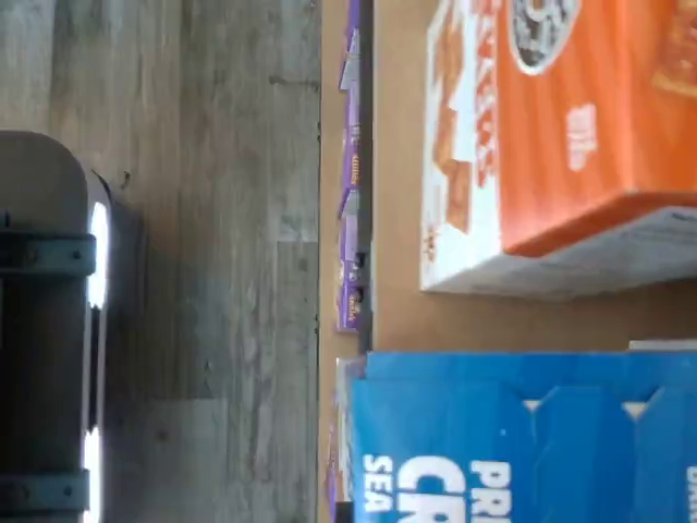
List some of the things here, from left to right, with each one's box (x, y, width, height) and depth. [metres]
- purple box: [337, 216, 26, 116], 0.783 m
- purple box: [339, 82, 21, 136], 0.873 m
- purple box: [339, 0, 21, 90], 0.948 m
- orange cracker box: [421, 0, 276, 299], 0.158 m

